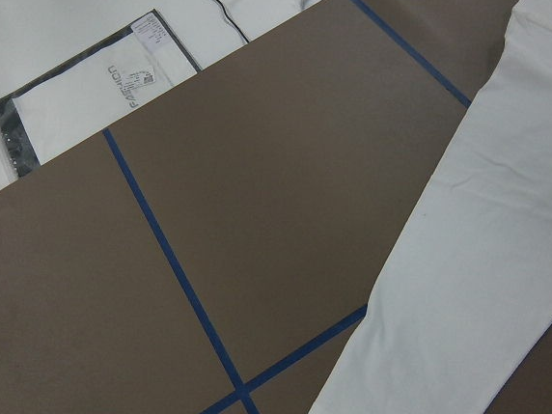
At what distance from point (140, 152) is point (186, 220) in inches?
4.95

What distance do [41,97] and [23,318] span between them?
0.456m

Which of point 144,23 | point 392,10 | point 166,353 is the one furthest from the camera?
point 144,23

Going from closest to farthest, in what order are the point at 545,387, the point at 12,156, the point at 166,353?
the point at 545,387, the point at 166,353, the point at 12,156

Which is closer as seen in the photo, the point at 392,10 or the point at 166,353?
the point at 166,353

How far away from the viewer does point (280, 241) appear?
20.27 inches

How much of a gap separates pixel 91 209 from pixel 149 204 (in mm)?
78

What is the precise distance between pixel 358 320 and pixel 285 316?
0.077 m

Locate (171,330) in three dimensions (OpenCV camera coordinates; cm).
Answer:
(-11.5, 13.6, 49.1)

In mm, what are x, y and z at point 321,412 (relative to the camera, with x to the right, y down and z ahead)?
(45, 200, 433)

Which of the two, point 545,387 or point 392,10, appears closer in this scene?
point 545,387

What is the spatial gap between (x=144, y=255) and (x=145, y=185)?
0.095 metres

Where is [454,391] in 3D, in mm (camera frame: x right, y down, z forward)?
(169, 175, 423)

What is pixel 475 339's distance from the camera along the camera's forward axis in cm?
43.9

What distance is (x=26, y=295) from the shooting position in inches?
21.09

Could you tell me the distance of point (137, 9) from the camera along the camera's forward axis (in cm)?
87.1

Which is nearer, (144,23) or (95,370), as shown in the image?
(95,370)

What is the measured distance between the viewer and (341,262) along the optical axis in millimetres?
494

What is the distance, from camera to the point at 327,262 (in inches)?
19.54

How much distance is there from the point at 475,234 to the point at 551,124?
16.9 centimetres

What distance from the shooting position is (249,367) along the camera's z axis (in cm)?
46.3

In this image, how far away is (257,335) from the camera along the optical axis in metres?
0.475

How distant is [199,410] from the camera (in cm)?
45.3
